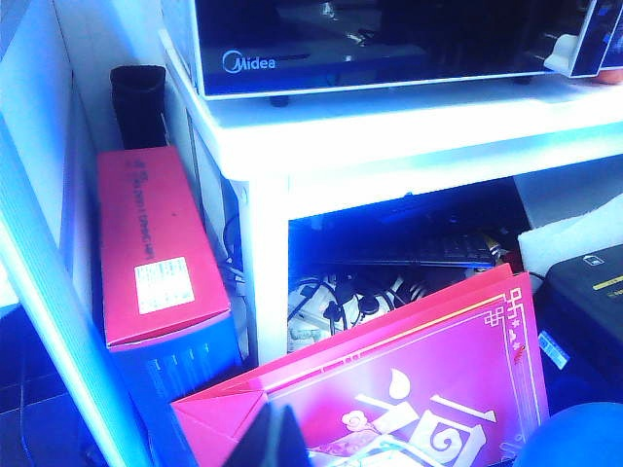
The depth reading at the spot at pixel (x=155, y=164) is 65.4 centimeters.
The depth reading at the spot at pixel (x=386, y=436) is 53.1 centimeters.
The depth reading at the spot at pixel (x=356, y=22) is 35.6 centimeters.
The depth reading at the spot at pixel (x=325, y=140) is 39.1 centimeters.
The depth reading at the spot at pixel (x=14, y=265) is 29.5 centimeters.
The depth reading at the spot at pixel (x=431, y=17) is 37.7 centimeters.
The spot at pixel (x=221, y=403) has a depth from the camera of 45.2 centimeters.
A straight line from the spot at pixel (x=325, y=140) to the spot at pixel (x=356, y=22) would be 9.6 centimeters long.
